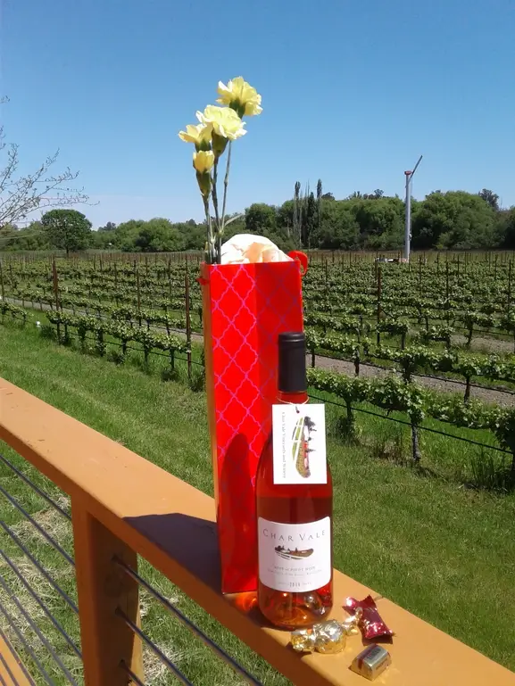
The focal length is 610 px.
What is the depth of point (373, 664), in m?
0.559
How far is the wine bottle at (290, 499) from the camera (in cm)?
67.8
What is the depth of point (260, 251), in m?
0.767
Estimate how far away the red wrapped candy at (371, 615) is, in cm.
64.1
